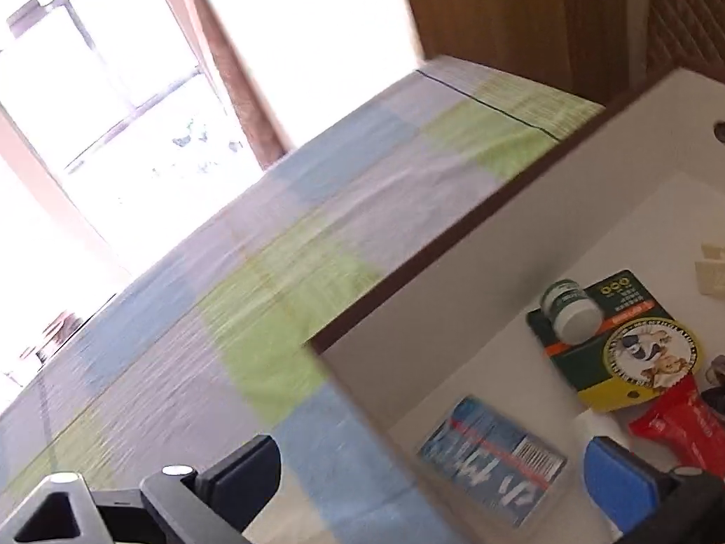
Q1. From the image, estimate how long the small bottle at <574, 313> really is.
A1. 1.7 inches.

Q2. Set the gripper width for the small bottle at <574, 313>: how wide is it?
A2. Around 1.2 inches, I'd say.

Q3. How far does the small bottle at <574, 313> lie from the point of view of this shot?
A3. I'd say 12.9 inches.

